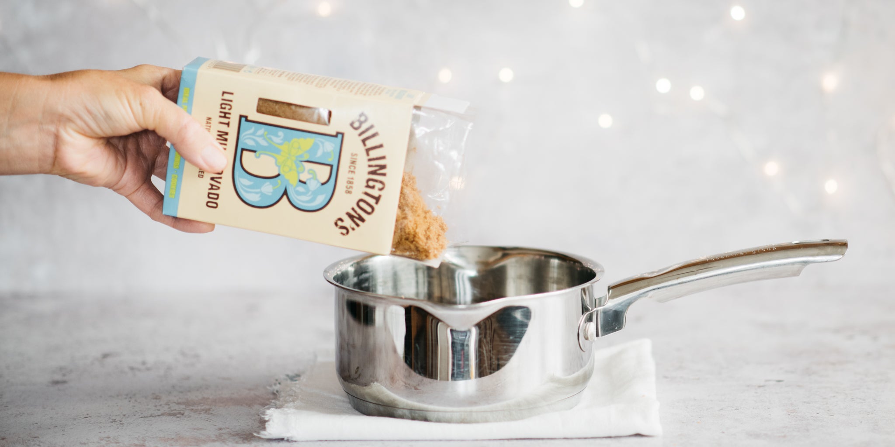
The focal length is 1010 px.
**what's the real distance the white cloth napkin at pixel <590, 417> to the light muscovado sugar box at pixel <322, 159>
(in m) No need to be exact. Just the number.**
0.21

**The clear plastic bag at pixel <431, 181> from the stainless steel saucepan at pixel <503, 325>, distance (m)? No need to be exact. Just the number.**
0.10

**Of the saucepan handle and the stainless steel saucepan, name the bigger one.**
stainless steel saucepan

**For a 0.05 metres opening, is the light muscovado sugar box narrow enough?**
No.

